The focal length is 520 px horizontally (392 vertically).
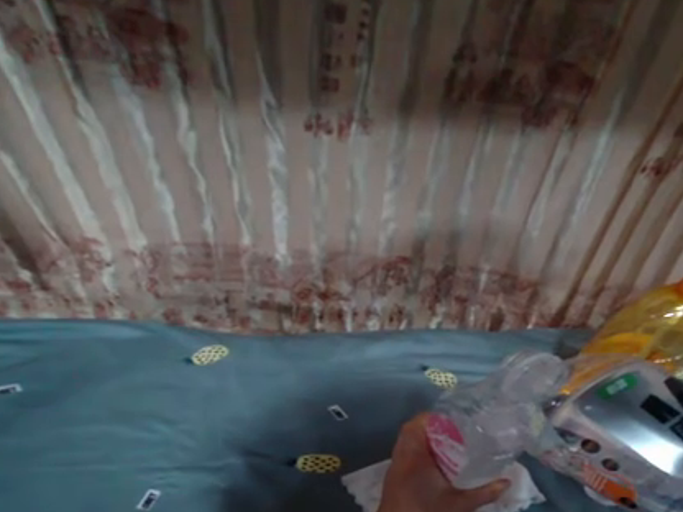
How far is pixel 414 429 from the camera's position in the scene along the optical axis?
0.354 m

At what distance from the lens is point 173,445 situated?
0.442 m

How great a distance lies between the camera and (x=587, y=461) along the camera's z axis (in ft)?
0.642

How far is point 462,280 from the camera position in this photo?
109.7 centimetres

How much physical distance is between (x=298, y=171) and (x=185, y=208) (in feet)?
0.728

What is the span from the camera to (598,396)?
203 mm

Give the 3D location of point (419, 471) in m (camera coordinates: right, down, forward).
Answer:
(0.054, 0.199, 0.334)

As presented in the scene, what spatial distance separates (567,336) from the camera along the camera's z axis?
23.59 inches

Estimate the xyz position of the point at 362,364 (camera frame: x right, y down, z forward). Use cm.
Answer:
(2.1, 14.9, 55.1)

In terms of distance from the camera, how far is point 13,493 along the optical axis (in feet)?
1.291

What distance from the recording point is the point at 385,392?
51.3cm

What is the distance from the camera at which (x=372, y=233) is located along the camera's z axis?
3.632ft

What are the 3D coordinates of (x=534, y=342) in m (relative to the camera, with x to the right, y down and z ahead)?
(0.225, 0.127, 0.587)

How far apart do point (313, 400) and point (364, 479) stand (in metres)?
0.127
